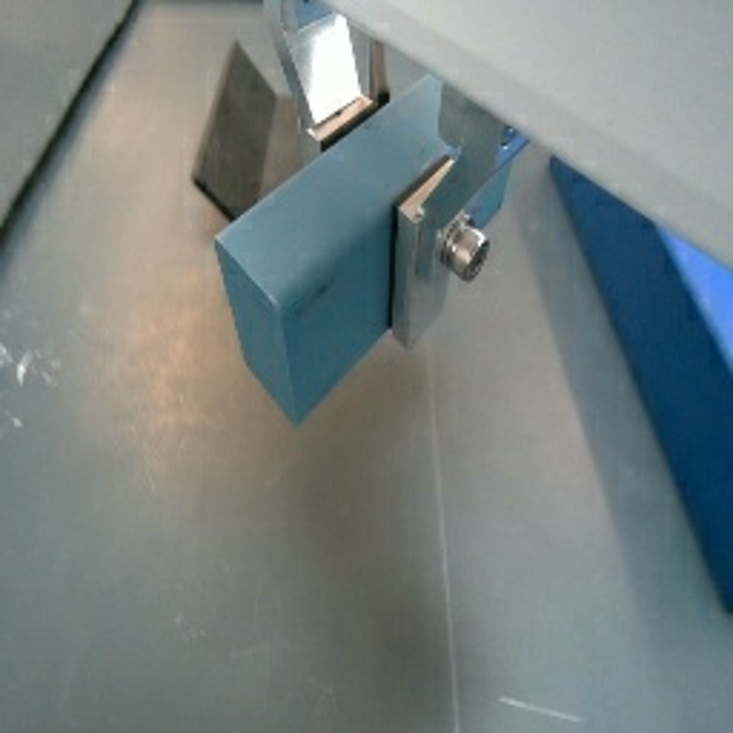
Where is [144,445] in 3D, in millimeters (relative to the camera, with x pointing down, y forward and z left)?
(27, 206, 99)

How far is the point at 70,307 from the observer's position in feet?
0.802

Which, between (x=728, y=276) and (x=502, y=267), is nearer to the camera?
(x=728, y=276)

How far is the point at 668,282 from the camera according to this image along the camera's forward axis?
20.4 centimetres

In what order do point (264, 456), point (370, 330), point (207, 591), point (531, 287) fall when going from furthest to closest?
point (531, 287) → point (264, 456) → point (207, 591) → point (370, 330)

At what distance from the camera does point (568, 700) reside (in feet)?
0.532

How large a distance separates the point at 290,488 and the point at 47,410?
124mm

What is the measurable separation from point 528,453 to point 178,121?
0.296 m

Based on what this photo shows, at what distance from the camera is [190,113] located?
0.335 m

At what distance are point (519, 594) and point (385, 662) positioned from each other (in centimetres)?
5.8

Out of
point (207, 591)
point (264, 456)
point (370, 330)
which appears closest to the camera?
point (370, 330)

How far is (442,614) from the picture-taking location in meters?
0.175

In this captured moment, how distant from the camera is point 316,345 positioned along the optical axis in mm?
128

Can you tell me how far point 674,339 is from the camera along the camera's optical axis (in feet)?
0.659

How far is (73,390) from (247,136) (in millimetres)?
156

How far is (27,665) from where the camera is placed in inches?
6.44

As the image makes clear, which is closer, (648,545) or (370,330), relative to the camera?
(370,330)

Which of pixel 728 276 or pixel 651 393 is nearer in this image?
pixel 728 276

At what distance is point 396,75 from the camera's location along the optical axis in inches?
15.07

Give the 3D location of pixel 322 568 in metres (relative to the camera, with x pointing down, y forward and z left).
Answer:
(0.062, 0.183, 0.015)

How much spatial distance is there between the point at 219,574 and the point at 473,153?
0.151 metres

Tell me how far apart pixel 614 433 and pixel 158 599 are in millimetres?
212

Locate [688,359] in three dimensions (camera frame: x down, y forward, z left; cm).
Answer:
(-0.2, 19.3, -14.4)
